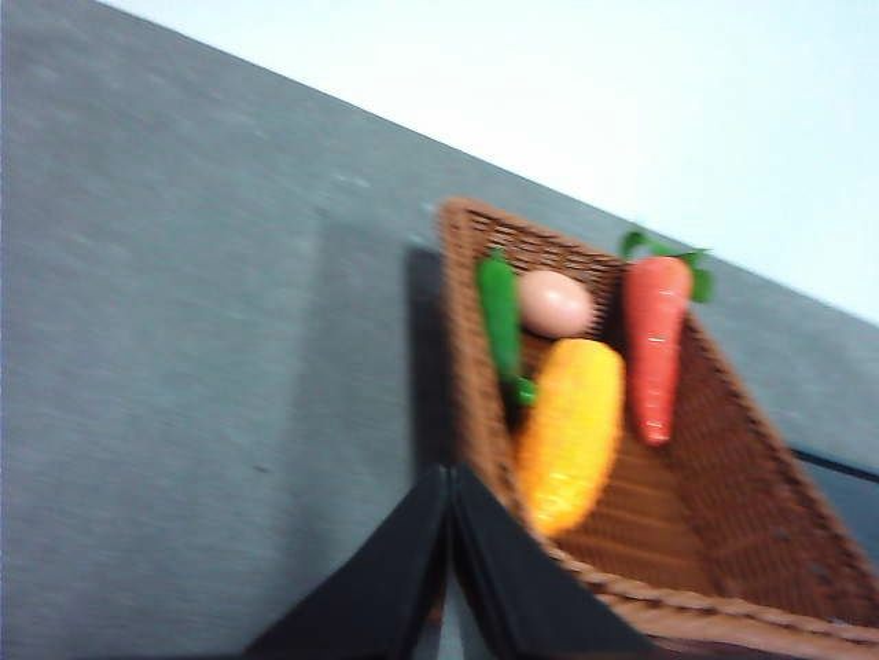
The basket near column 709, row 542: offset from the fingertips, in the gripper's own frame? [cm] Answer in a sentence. The TCP reaches the basket near column 709, row 542 after a tool-frame translation of 13.5 cm right, 14.8 cm down and 16.4 cm forward.
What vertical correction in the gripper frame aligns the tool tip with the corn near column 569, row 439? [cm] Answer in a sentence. The up/down offset of the corn near column 569, row 439 from the tool axis, in the tool frame, is 6.9 cm down.
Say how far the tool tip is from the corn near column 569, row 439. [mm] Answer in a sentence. The corn near column 569, row 439 is located 159 mm from the end effector's fingertips.
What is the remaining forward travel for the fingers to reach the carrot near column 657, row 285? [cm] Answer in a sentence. Projected onto the approach axis, the distance from the fingertips to the carrot near column 657, row 285 comes to 30.0 cm.
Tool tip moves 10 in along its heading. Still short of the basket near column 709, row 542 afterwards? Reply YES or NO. NO
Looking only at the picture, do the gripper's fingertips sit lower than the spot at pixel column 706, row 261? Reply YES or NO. YES.
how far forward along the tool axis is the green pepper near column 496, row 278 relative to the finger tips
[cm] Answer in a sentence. Measured along the approach axis, the fingertips are short of the green pepper near column 496, row 278 by 27.3 cm.
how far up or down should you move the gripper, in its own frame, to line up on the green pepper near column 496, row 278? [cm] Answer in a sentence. In the end effector's frame, the vertical correction needed to align with the green pepper near column 496, row 278 is 3.5 cm down.
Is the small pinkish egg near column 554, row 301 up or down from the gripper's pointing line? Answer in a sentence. To aim directly at the small pinkish egg near column 554, row 301, the end effector must shift, in its own frame, down.
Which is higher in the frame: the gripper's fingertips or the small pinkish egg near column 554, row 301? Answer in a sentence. In the frame, the small pinkish egg near column 554, row 301 appears higher than the gripper's fingertips.
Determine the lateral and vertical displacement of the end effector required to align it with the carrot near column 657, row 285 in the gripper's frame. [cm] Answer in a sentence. The alignment correction needed for the carrot near column 657, row 285 in the tool frame is 13.8 cm right and 4.8 cm down.
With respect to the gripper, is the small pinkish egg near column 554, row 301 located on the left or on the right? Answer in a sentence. Horizontally, the small pinkish egg near column 554, row 301 is offset from the gripper to the right.
